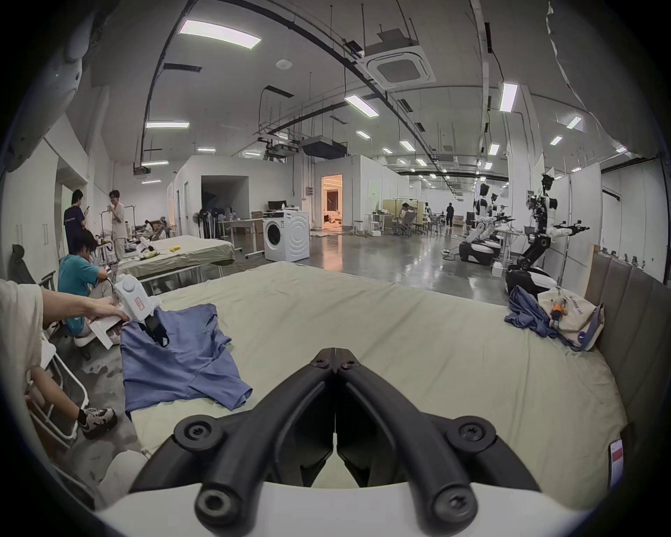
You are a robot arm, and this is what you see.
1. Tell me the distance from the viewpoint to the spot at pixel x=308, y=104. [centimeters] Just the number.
499.3
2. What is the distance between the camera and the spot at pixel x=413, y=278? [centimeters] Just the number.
259.4
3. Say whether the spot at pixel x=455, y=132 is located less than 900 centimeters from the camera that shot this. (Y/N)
Y
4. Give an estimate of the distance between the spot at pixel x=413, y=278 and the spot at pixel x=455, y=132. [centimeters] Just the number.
672.0
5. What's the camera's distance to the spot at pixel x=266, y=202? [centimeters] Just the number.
712.1
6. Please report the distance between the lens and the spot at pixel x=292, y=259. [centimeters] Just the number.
323.1
